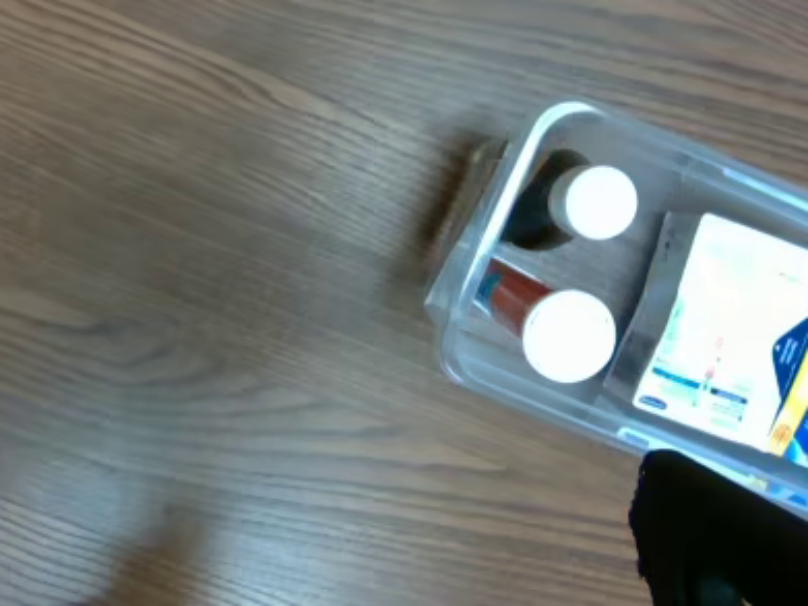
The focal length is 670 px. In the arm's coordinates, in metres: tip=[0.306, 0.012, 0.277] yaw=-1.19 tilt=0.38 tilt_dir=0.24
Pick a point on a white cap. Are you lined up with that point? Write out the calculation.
White cap: at (567, 336)
Going straight down, the gripper lands at: (279, 256)
Offset right in the picture ≈ 0.103 m
Offset up in the picture ≈ -0.013 m
Picture right, in the arm's axes = (cos(yaw), sin(yaw)) = (cos(-1.19), sin(-1.19)) = (0.372, -0.928)
Picture up, in the arm's axes = (-sin(yaw), cos(yaw)) = (0.928, 0.372)
Move = offset right × picture right + offset up × picture up = 0.103 × (0.372, -0.928) + (-0.013) × (0.928, 0.372) = (0.026, -0.100) m
Goal = tip + move = (0.306, 0.012) + (0.026, -0.100) = (0.332, -0.088) m
Distance to move = √(0.026² + (-0.100)²) = 0.103 m
Lined up (within 0.02 m)? 0.103 ≥ 0.02, so no
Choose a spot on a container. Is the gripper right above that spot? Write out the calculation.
Container: at (627, 143)
Going straight down, the gripper lands at: (279, 256)
Offset right in the picture ≈ 0.152 m
Offset up in the picture ≈ 0.061 m
Picture right, in the arm's axes = (cos(yaw), sin(yaw)) = (cos(-1.19), sin(-1.19)) = (0.372, -0.928)
Picture up, in the arm's axes = (-sin(yaw), cos(yaw)) = (0.928, 0.372)
Move = offset right × picture right + offset up × picture up = 0.152 × (0.372, -0.928) + 0.061 × (0.928, 0.372) = (0.113, -0.118) m
Goal = tip + move = (0.306, 0.012) + (0.113, -0.118) = (0.419, -0.106) m
Distance to move = √(0.113² + (-0.118)²) = 0.163 m
Lined up (within 0.02 m)? 0.163 ≥ 0.02, so no
